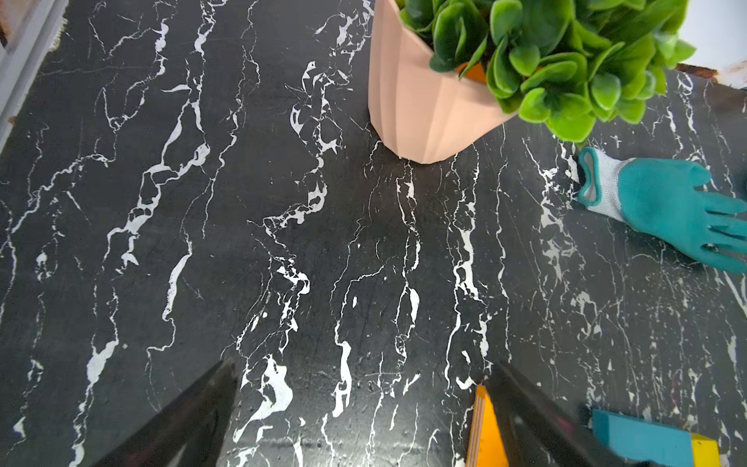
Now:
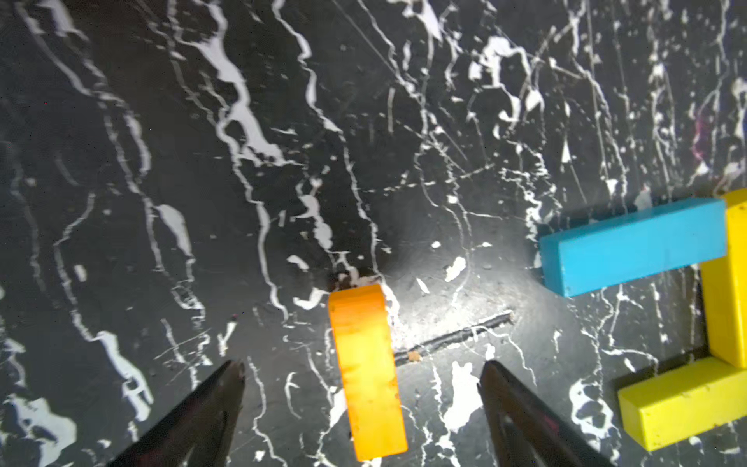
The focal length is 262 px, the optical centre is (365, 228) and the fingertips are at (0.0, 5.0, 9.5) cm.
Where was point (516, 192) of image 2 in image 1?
[583, 374]
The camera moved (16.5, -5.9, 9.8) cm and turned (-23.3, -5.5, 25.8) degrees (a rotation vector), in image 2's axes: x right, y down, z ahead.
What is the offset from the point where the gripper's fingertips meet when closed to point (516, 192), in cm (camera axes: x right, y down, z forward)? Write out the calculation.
Same point in image 1: (583, 374)
Lens distortion: small
Without the rotation = (583, 374) rotated by (23.3, 5.5, -25.8) degrees = (634, 152)
Disparity in x = 634 - 516 = 118 px
Pixels from centre = 634 - 365 = 269 px
Depth = (focal length * move right - pixels from centre * move ahead) / disparity = (262 * 16.5 - 269 * 9.8) / 118 = (4323 - 2636.2) / 118 = 1686.8 / 118 = 14.3 cm
Right of the camera ~ 8.3 cm
Down from the camera ~ -1.8 cm
Offset = (right, down, depth) - fingertips = (8.3, -1.8, 14.3) - (0.0, 5.0, 9.5) = (8.3, -6.8, 4.8) cm
Would closing now pinch that exact spot? no
